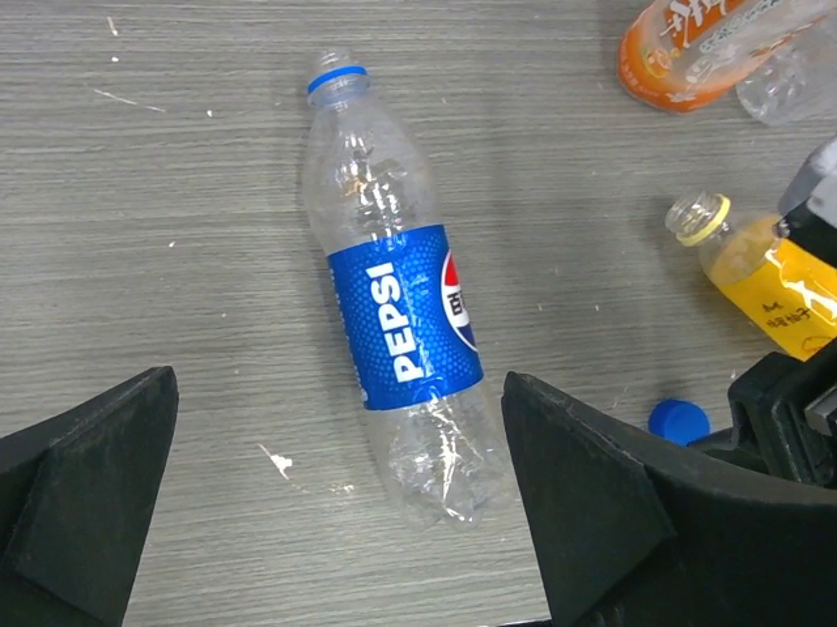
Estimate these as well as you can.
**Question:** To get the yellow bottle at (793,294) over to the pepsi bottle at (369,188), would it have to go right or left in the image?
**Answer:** left

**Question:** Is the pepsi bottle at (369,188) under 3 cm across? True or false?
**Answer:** False.

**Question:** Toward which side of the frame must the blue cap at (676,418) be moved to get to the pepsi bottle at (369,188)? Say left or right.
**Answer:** left

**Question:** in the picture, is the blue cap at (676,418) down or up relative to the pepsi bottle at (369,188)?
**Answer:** down

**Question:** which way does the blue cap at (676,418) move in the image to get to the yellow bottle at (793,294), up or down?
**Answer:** up

